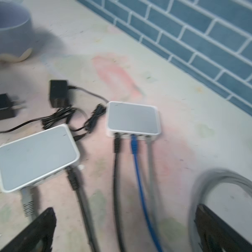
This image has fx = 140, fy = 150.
How far is the grey plug at x=27, y=199 located from the black plug at x=72, y=177? I need it in cm.
6.0 centimeters.
What's the camera depth reading for the black plug at x=72, y=177? I need it in cm.
21.3 centimeters.
Where along the depth axis is the grey plug at x=27, y=199, counting from the camera? I need it in cm.
17.8 centimeters.
What's the distance from my viewpoint to pixel x=163, y=98? I need it in cm.
37.1 centimeters.
Compute the depth of pixel x=157, y=60 in camera coordinates. I need it in cm.
46.0 centimeters.
For pixel x=193, y=186 and pixel x=164, y=217, which is farther from the camera?
Pixel x=193, y=186.
Which is the more faraway one, pixel x=114, y=146 or pixel x=131, y=59?
Pixel x=131, y=59.
